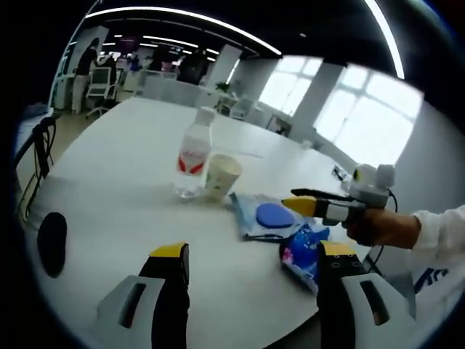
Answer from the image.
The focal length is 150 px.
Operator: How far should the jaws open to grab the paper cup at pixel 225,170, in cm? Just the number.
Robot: 5.9
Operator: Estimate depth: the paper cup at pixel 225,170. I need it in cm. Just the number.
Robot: 28.5
